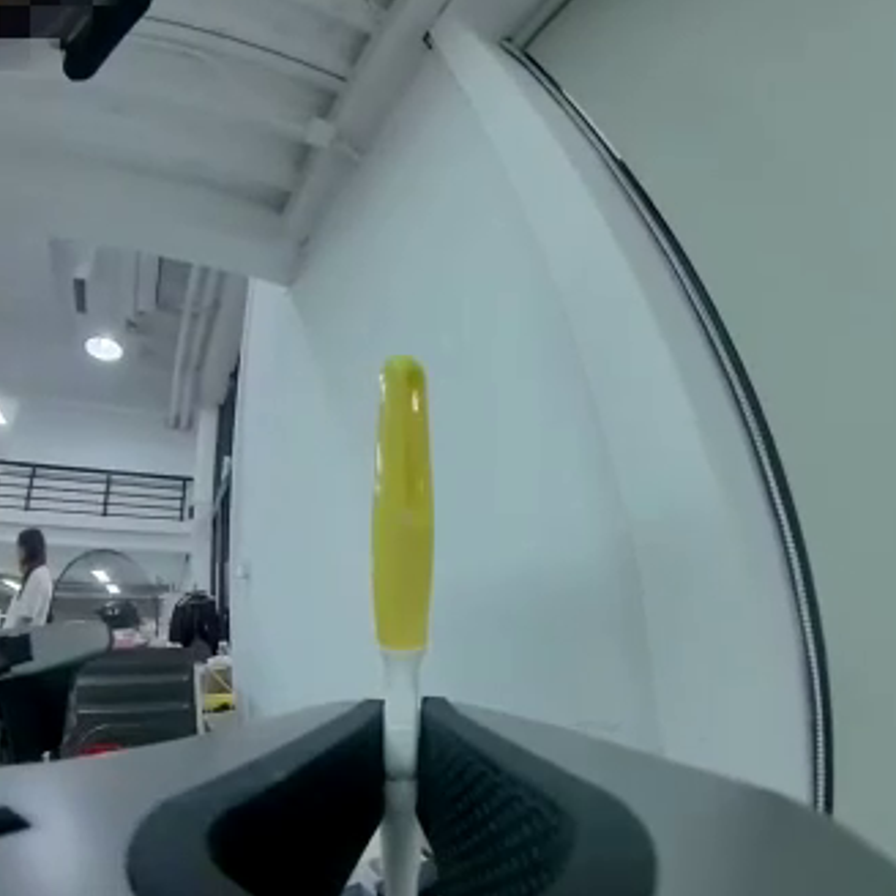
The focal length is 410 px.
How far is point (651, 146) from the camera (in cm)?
53.9
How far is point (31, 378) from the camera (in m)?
4.391
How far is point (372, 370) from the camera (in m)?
0.981
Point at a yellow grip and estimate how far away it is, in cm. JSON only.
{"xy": [402, 525], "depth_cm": 11.3}
